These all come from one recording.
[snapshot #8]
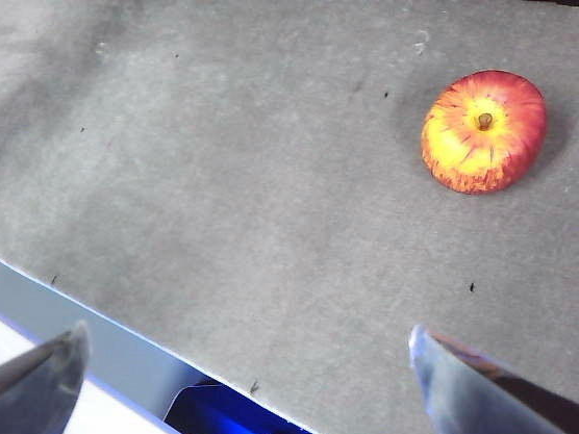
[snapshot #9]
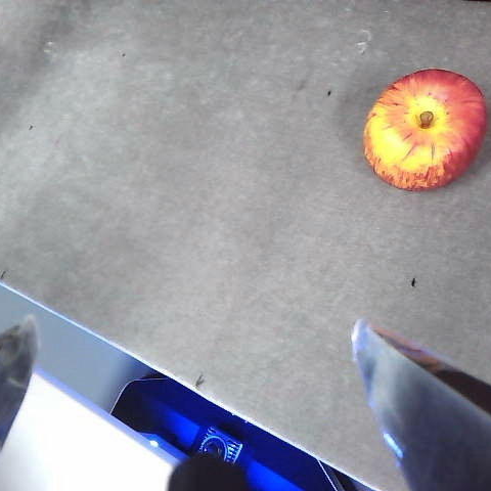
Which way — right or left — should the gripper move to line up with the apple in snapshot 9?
right
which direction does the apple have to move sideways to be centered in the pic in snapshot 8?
left
